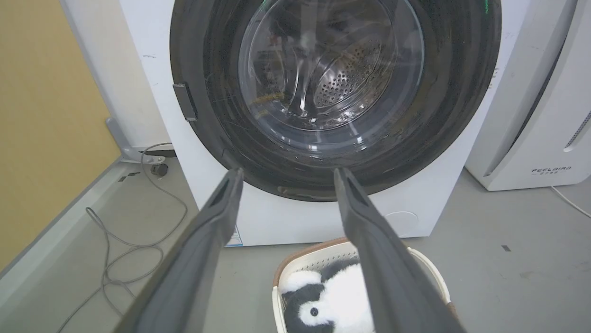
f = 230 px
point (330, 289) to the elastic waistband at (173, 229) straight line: Can't see any elastic waistband
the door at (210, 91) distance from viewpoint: 37 cm
